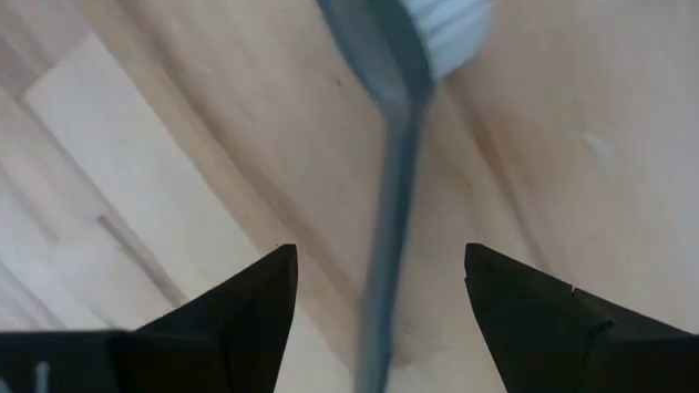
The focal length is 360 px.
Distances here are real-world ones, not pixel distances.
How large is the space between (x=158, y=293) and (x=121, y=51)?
10.1 cm

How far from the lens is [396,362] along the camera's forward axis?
15.8 centimetres

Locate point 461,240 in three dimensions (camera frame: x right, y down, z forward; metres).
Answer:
(0.042, 0.017, 0.135)

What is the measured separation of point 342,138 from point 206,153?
0.171 ft

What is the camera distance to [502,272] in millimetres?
84

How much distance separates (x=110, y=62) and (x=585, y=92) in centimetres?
16.2

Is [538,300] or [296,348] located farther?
[296,348]

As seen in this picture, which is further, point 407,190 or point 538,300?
point 407,190

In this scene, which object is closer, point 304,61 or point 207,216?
point 304,61

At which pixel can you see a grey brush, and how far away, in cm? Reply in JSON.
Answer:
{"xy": [399, 142], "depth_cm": 12.4}

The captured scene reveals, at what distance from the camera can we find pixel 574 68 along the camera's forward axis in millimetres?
111

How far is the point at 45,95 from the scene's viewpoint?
0.134 m

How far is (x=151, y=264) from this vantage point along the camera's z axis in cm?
15.5

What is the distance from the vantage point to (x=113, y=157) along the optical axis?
0.459 feet

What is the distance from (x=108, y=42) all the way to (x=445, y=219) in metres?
0.136

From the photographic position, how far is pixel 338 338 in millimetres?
158

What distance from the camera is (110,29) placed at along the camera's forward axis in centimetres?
12.3

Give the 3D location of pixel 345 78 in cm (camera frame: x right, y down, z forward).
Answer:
(-0.1, -3.9, 12.0)
